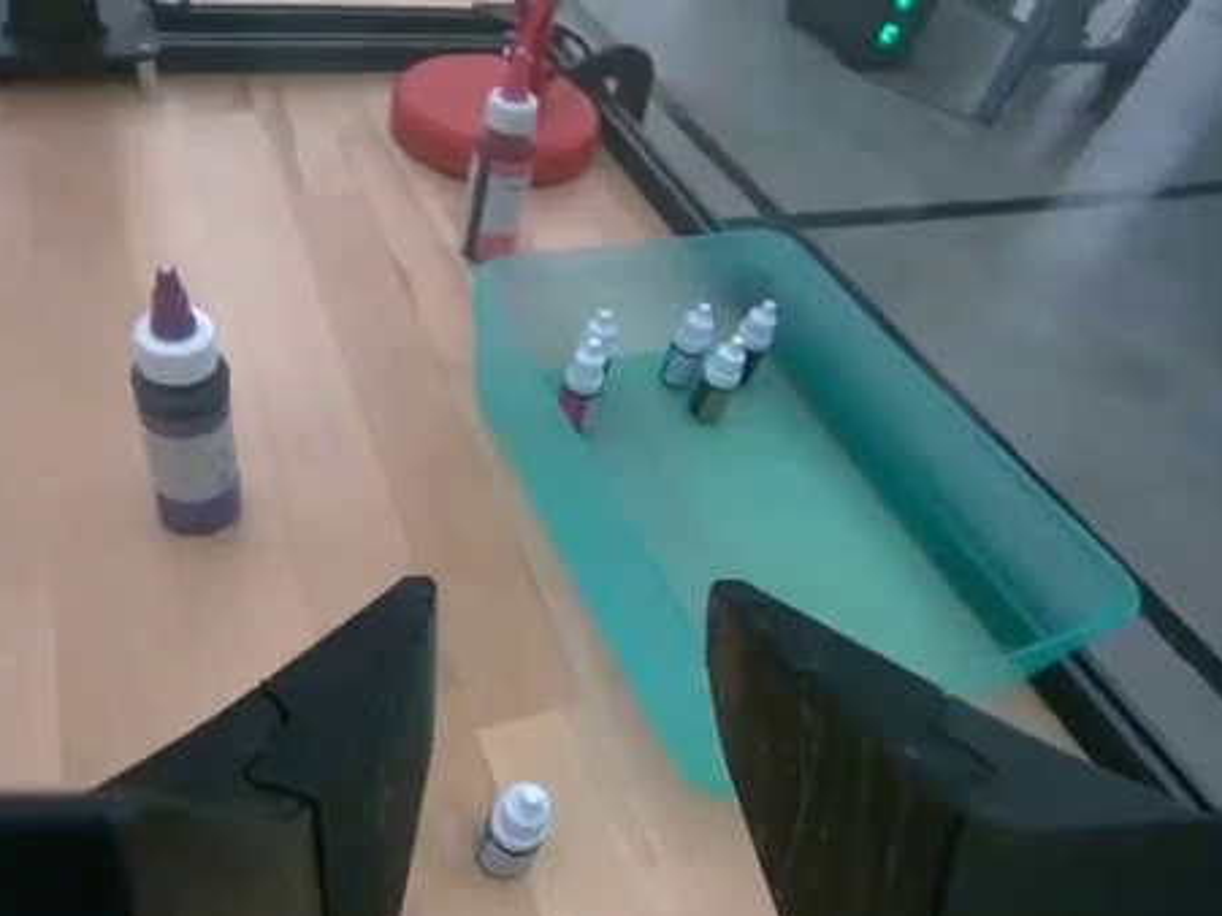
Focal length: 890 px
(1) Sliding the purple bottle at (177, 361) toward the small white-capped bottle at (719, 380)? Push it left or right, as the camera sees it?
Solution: right
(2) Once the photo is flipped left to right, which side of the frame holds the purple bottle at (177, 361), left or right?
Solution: right
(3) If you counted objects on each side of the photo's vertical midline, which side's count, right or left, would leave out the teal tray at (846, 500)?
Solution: left
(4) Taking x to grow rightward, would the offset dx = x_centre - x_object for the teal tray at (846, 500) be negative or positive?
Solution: negative
